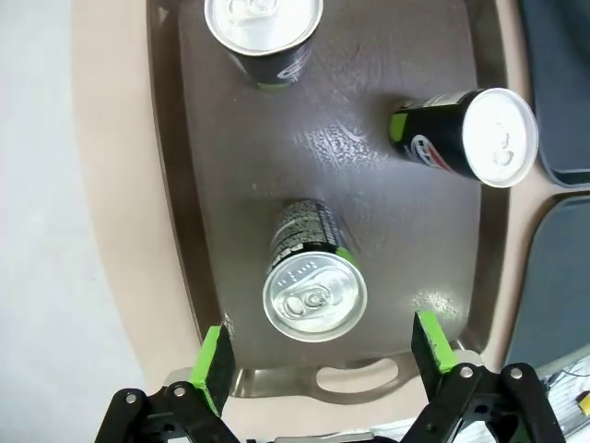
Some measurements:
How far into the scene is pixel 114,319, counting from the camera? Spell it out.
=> thirty-one centimetres
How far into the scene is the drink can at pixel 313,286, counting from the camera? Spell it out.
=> sixteen centimetres
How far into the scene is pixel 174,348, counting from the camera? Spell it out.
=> thirty-two centimetres
